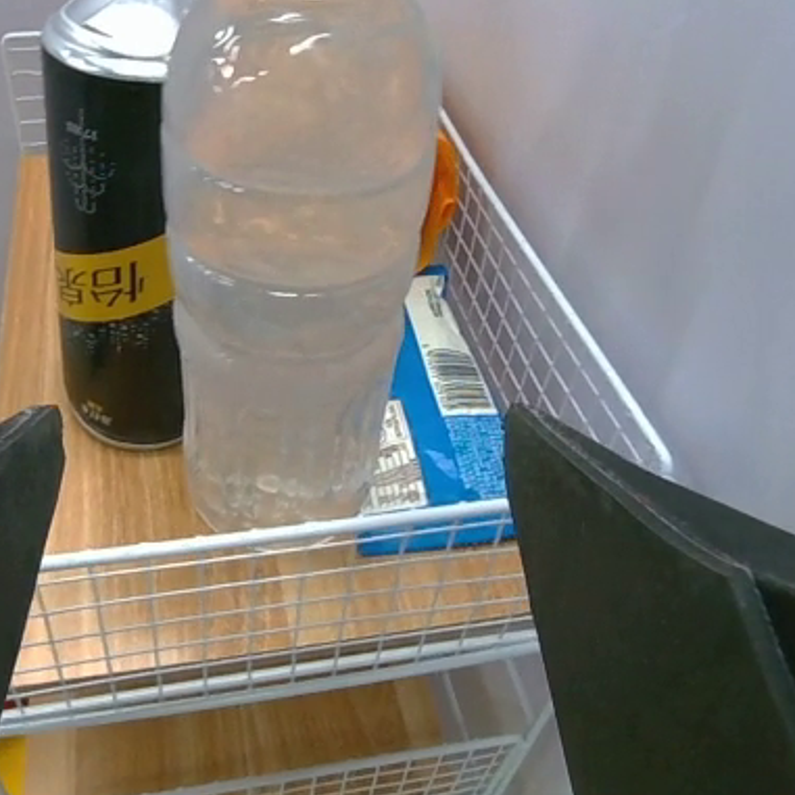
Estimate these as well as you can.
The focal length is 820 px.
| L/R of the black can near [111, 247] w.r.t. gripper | Left. |
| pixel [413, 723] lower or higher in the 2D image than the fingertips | Lower. |
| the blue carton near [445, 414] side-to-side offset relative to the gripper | 6 cm to the right. |
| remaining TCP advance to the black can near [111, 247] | 8 cm. |
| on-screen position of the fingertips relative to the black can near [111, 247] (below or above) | Below. |
